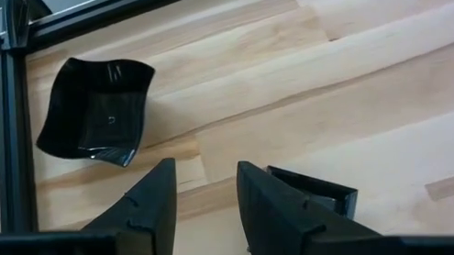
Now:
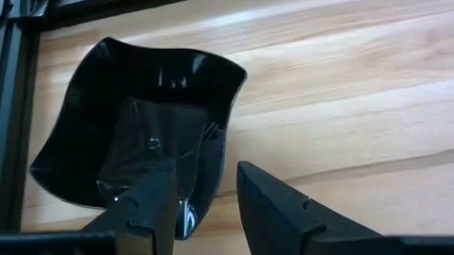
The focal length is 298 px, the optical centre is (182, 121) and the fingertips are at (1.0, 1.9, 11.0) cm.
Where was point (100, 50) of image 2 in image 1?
[67, 68]
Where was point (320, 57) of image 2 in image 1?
[210, 50]
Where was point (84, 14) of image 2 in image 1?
[55, 39]
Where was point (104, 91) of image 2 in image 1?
[74, 92]
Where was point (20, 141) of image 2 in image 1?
[25, 130]
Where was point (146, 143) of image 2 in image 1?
[106, 121]
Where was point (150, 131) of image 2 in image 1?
[108, 112]
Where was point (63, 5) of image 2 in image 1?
[39, 36]
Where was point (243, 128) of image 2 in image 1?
[166, 102]
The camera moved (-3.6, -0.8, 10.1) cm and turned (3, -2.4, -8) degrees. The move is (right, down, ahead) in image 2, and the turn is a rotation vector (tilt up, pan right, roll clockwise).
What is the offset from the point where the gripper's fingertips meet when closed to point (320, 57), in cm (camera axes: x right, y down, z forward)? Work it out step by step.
Same point in image 1: (210, 50)
Lens distortion: small
With the camera's turn undone = (210, 50) rotated by (-3, 2.4, 8) degrees = (231, 71)
Parallax in x = 231 - 320 = -89 px
Pixels from centre = 231 - 182 = 49 px
Depth = (focal length * move right - pixels from centre * move ahead) / parallax = (298 * (-3.6) - 49 * 10.1) / (-89) = (-1072.8 - 494.9) / (-89) = -1567.7 / (-89) = 17.6 cm
Right of the camera = (x - centre x) * depth / focal length = (320 - 182) * 17.6 / 298 = 8.2 cm
Down from the camera = (y - centre y) * depth / focal length = (57 - 121) * 17.6 / 298 = -3.8 cm
From the fingertips = (right, down, depth) - fingertips = (8.2, -3.8, 17.6) - (1.0, 1.9, 11.0) = (7.2, -5.7, 6.6) cm
Between the fingers? no
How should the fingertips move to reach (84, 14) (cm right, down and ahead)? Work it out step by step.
Same point in image 1: (55, 39)
Lens distortion: small
With the camera's turn undone = (55, 39) rotated by (-3, 2.4, 8) degrees = (82, 41)
Parallax in y = 41 - 14 = 27 px
Pixels from centre = 41 - 121 = -80 px
Depth = (focal length * move down - pixels from centre * move ahead) / parallax = (298 * (-0.8) - (-80) * 10.1) / 27 = (-238.4 - (-808)) / 27 = 569.6 / 27 = 21.1 cm
Right of the camera = (x - centre x) * depth / focal length = (84 - 182) * 21.1 / 298 = -6.9 cm
Down from the camera = (y - centre y) * depth / focal length = (14 - 121) * 21.1 / 298 = -7.6 cm
From the fingertips = (right, down, depth) - fingertips = (-6.9, -7.6, 21.1) - (1.0, 1.9, 11.0) = (-7.9, -9.5, 10.1) cm
Between the fingers? no
